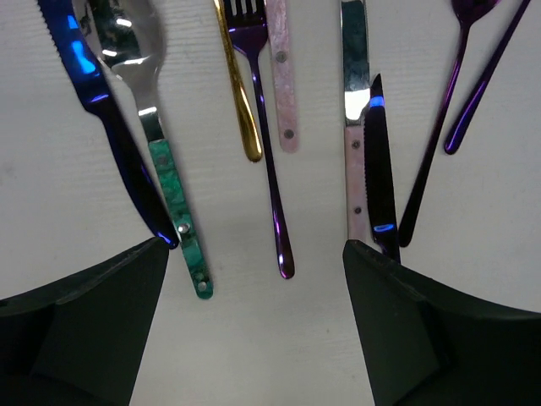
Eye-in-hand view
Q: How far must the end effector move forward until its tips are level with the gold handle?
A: The gold handle lies ahead of the gripper tips, along the gripper axis, by 0.091 meters.
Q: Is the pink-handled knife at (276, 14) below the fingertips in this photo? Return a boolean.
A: False.
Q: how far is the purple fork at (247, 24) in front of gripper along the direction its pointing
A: Along the tool axis, the purple fork at (247, 24) sits beyond the tool tip by 0.124 meters.
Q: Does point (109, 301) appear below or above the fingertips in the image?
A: In the image, point (109, 301) is below the fingertips.
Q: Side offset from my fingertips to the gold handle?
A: Centering the tool tip on the gold handle calls for a sideways translation of 0.007 meters to the left.
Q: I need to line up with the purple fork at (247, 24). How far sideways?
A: To be in line with the purple fork at (247, 24), the fingertips should slide 0.007 meters to the left.
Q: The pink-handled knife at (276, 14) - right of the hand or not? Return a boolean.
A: true
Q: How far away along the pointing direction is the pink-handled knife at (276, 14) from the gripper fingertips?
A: In the gripper's forward direction, the gap from the tips to the pink-handled knife at (276, 14) measures 0.126 meters.
